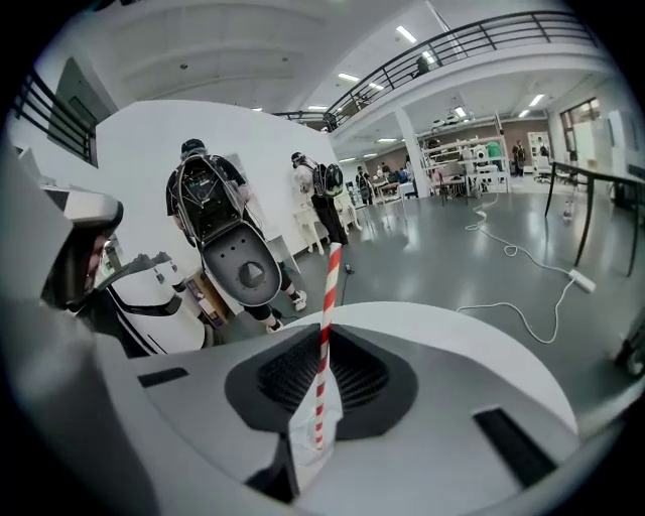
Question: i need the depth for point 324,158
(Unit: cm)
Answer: 272.6cm

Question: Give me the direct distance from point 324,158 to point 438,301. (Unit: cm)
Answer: 299.4cm

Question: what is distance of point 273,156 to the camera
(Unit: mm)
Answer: 2137mm

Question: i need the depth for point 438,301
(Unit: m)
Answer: 0.910m

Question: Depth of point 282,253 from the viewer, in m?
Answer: 2.248m

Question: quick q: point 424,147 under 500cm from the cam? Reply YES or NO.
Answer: YES

